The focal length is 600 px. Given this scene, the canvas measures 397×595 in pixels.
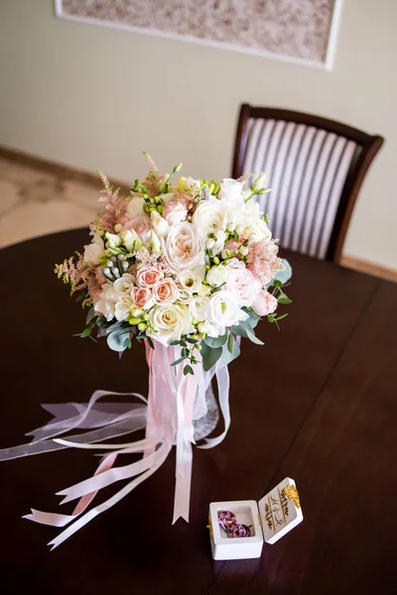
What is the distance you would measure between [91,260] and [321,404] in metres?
0.65

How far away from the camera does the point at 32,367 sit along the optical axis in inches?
56.0

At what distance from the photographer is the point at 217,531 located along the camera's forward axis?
1.04 meters

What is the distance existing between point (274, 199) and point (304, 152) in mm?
184

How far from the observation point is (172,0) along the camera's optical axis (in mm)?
3010

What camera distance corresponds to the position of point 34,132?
13.2 feet

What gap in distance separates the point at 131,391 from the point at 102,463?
0.21 meters

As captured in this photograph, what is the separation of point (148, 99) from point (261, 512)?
2.81 metres

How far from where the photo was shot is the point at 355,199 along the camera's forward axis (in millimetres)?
1891

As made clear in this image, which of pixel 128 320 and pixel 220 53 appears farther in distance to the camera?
pixel 220 53

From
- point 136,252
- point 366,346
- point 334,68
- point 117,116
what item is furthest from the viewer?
point 117,116

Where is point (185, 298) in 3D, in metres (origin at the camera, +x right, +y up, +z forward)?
(-0.02, 0.00, 0.99)

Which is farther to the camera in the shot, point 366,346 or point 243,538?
point 366,346

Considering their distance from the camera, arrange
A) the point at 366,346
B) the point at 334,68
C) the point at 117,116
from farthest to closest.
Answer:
the point at 117,116, the point at 334,68, the point at 366,346

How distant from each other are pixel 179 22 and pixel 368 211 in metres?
1.38

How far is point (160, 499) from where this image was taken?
117cm

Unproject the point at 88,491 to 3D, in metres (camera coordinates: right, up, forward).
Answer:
(-0.21, -0.38, 1.16)

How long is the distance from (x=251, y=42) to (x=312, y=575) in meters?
2.55

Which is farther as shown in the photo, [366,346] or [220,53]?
[220,53]

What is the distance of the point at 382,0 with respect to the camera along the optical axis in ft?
8.35

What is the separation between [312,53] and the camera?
2797 millimetres

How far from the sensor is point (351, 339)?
154 cm

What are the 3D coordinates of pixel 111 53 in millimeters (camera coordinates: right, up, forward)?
(-493, 1388, 3381)
